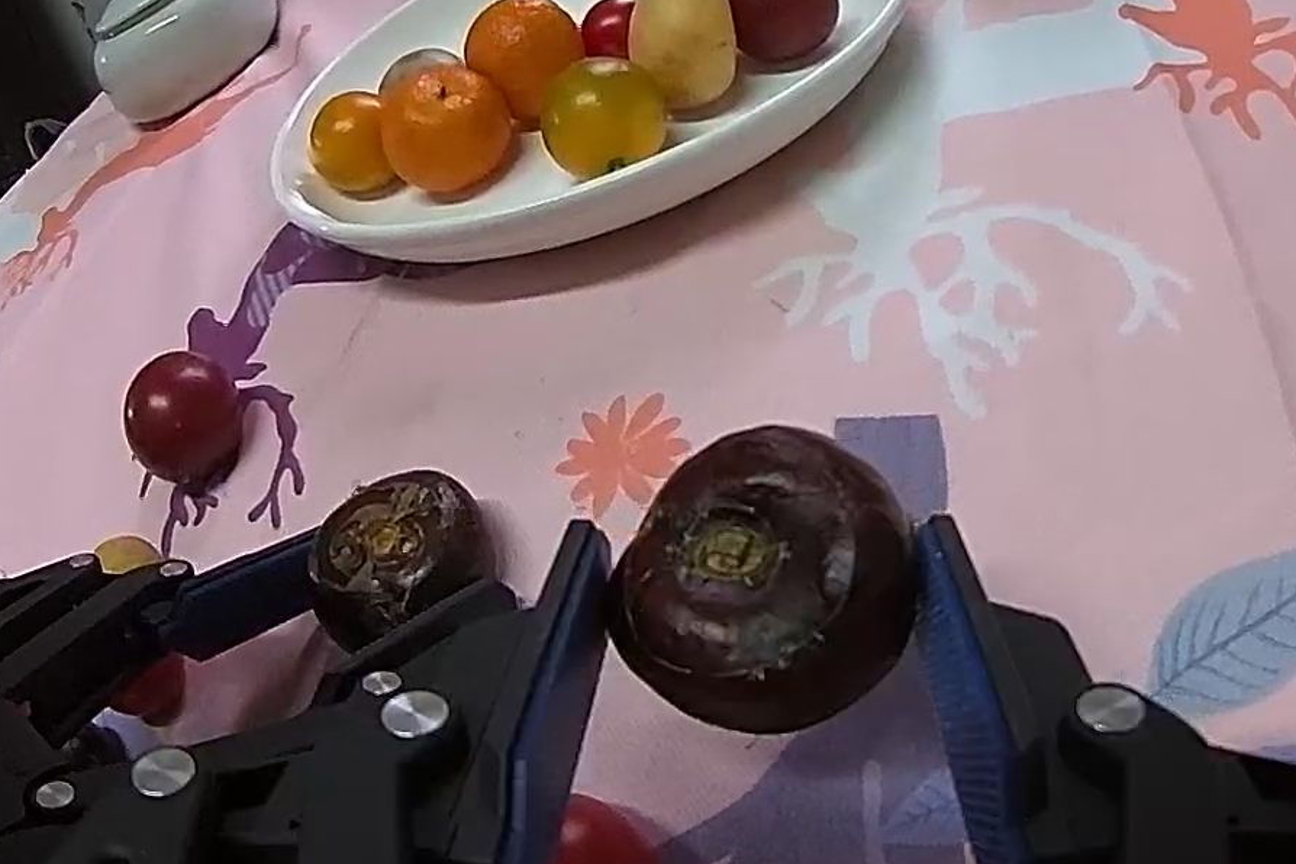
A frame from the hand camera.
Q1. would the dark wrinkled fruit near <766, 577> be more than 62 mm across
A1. No

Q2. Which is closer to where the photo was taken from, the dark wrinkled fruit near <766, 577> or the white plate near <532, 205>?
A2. dark wrinkled fruit

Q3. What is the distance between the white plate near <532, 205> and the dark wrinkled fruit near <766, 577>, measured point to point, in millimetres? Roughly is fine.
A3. 148

